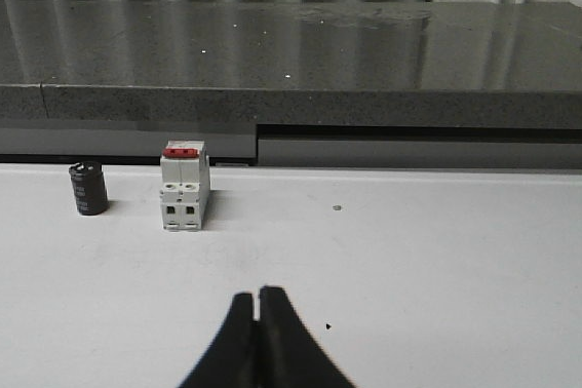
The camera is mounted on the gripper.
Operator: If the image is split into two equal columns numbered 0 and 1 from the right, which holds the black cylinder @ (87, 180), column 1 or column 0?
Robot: Column 1.
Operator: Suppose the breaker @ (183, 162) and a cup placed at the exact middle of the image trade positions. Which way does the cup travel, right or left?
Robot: Left.
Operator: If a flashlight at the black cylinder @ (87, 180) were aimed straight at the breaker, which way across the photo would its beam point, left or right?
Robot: Right.
